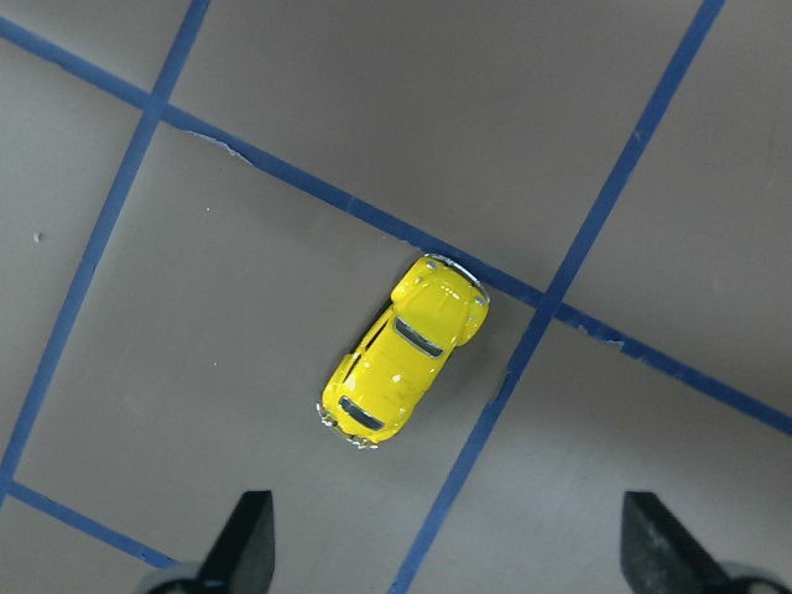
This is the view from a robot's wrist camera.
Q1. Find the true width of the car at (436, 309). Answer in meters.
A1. 0.04

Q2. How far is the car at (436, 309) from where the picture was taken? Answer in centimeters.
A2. 26

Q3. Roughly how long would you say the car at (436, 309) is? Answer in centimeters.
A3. 10

